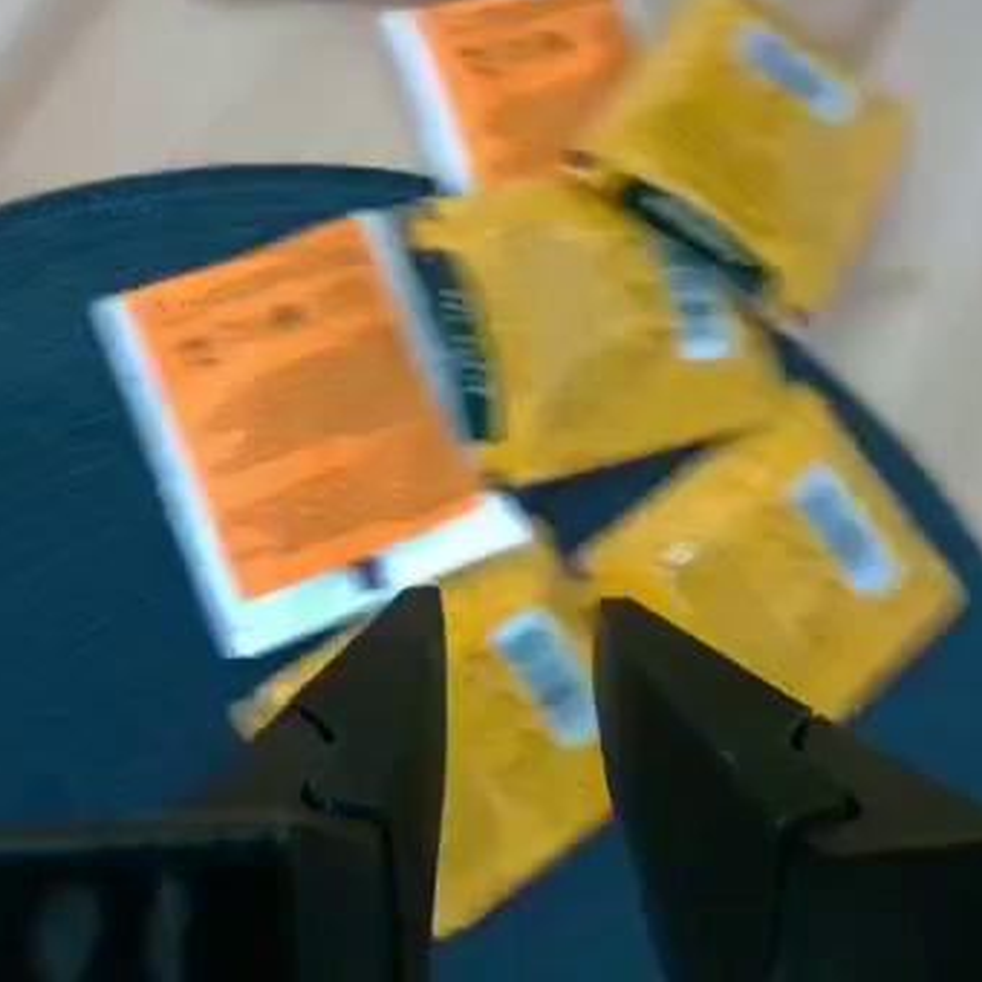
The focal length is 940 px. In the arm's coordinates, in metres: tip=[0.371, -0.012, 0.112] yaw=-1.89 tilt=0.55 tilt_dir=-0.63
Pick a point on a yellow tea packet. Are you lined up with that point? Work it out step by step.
Yellow tea packet: at (607, 365)
Going straight down, the gripper lands at: (412, 633)
Error right in the picture ≈ 0.040 m
Error up in the picture ≈ 0.057 m
Picture right, in the arm's axes = (cos(yaw), sin(yaw)) = (cos(-1.89), sin(-1.89)) = (-0.314, -0.949)
Picture up, in the arm's axes = (-sin(yaw), cos(yaw)) = (0.949, -0.314)
Move = error right · picture right + error up · picture up = 0.040 · (-0.314, -0.949) + 0.057 · (0.949, -0.314) = (0.042, -0.056) m
Target = tip + move = (0.371, -0.012) + (0.042, -0.056) = (0.413, -0.068) m
Distance to move = √(0.042² + (-0.056)²) = 0.070 m
Lined up (within 0.02 m)? 0.070 ≥ 0.02, so no
